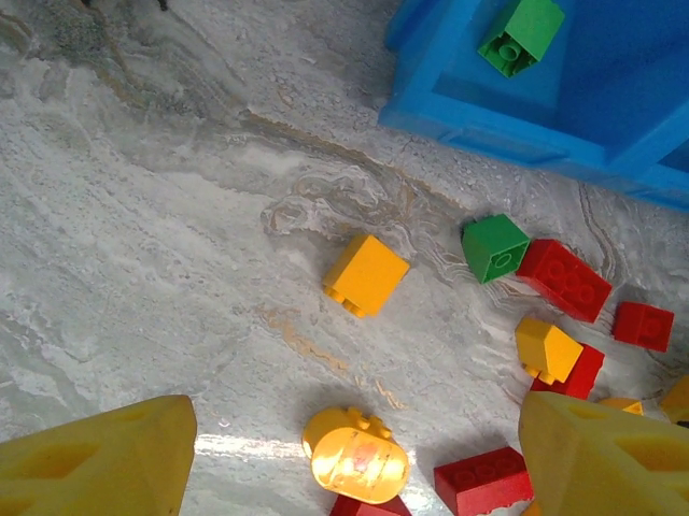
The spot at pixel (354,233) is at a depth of 11 in.
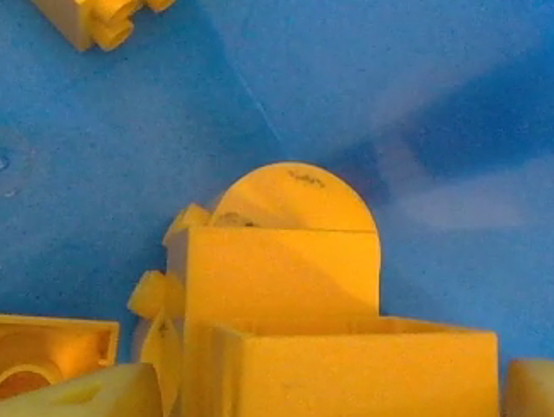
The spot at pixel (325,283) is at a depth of 4 in.
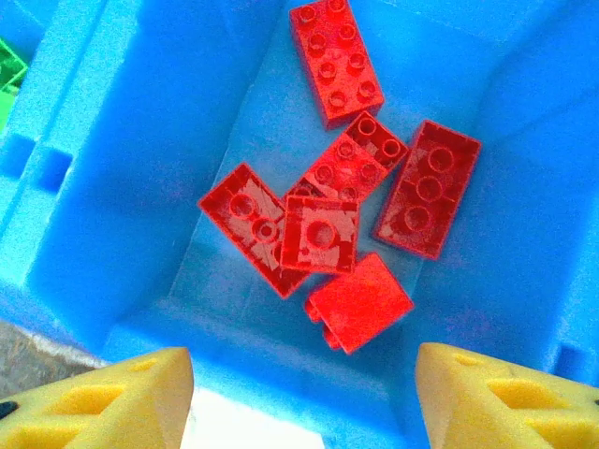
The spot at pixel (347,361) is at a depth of 8 in.
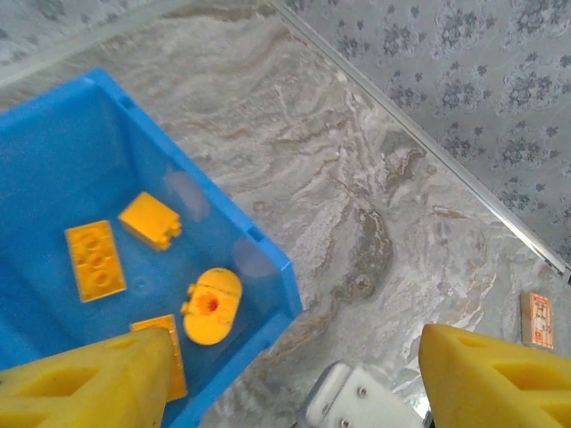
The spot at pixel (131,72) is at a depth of 15 in.
